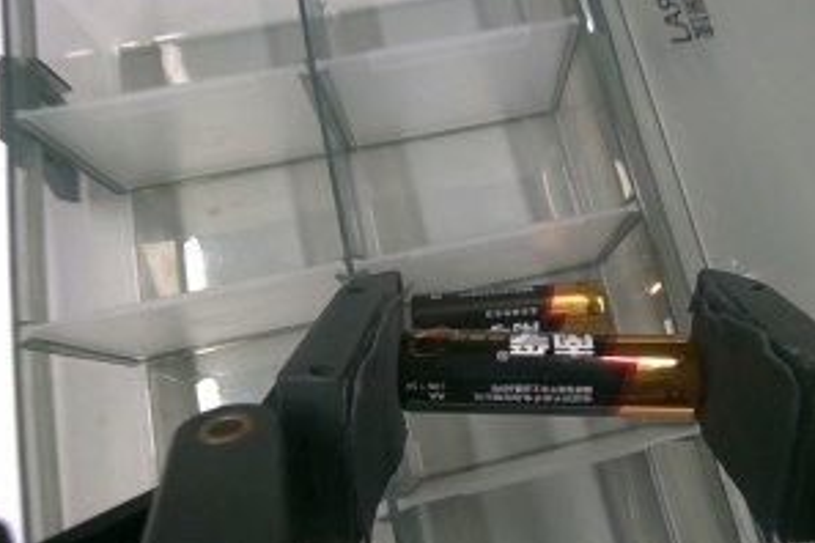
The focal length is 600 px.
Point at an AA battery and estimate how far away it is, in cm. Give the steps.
Location: (481, 371)
Edges: (399, 369), (698, 377)
Size in the image = sqrt((698 - 399)^2 + (377 - 369)^2) = 299 px
True size ≈ 4.2 cm
Depth = focal length * true size / size in the image = 600 * 4.2 / 299 = 8.4 cm
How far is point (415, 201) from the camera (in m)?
0.171
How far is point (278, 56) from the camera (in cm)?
18.0
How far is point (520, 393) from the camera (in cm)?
8.3
